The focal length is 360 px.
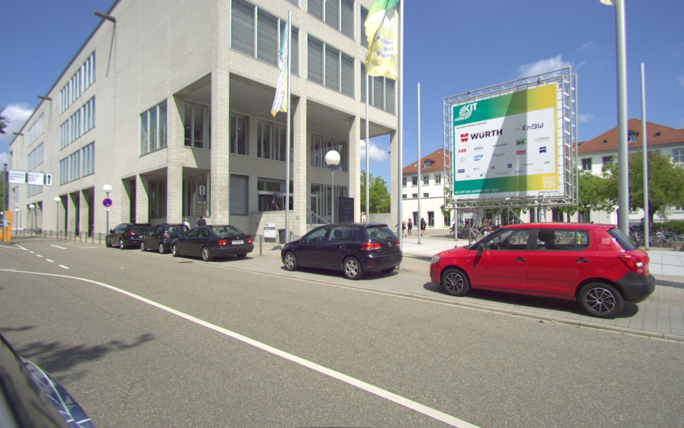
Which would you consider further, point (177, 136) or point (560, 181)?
point (177, 136)

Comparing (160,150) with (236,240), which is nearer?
(236,240)

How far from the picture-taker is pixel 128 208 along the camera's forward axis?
2806 centimetres

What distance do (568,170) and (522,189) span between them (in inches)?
47.3

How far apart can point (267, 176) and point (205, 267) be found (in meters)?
14.8

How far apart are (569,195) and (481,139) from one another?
289 centimetres

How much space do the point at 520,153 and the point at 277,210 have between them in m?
16.9

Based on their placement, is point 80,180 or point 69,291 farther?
point 80,180

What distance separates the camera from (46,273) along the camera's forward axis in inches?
421

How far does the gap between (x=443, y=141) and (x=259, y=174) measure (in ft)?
56.3

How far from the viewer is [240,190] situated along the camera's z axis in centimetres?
2532

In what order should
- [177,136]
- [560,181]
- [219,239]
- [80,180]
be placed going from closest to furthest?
[560,181] → [219,239] → [177,136] → [80,180]

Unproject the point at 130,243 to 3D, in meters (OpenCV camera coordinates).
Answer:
(-11.44, 1.66, 19.73)

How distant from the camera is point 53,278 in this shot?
965cm

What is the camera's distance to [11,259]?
50.5 feet

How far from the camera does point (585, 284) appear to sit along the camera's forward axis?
234 inches

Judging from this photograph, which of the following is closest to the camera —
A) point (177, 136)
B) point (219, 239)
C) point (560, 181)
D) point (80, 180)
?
point (560, 181)

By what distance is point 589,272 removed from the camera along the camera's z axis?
577 centimetres

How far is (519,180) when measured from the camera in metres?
10.2

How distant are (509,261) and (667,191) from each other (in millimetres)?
22660

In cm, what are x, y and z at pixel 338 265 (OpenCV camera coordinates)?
(4, 138, 960)

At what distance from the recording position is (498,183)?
10.5 meters

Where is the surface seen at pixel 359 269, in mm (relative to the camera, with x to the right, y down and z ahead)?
(581, 1426, 9176)
